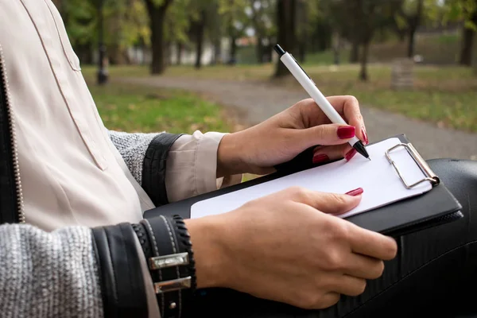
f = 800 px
The clipboard seen at (370, 220): how long (centimetres)?
=> Probably 23 cm.
Edge to edge, how wide is the white pen (centimetres)?
=> Around 1 cm, I'd say.
Actual length of the white pen, please. Report lengths in centimetres.
=> It's about 14 cm long.
